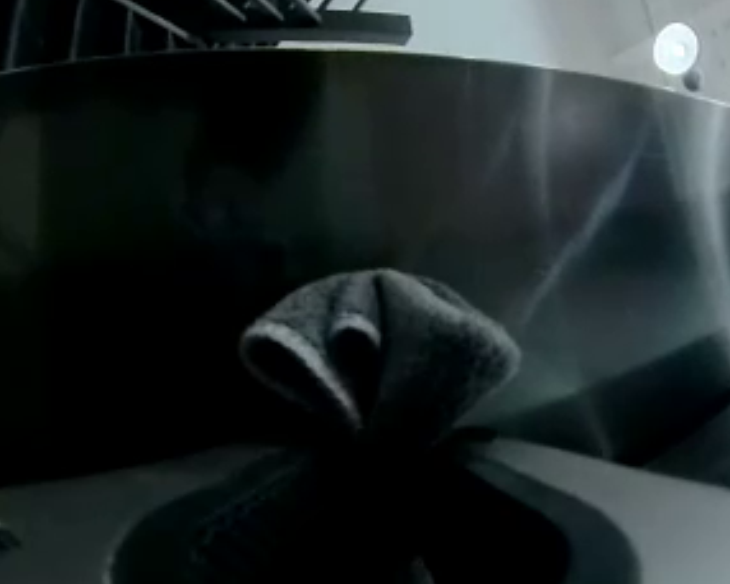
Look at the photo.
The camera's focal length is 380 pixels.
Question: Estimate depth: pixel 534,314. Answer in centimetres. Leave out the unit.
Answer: 16.0

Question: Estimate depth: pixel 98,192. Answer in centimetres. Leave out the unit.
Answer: 11.5

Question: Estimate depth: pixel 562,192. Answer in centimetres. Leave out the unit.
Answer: 15.8

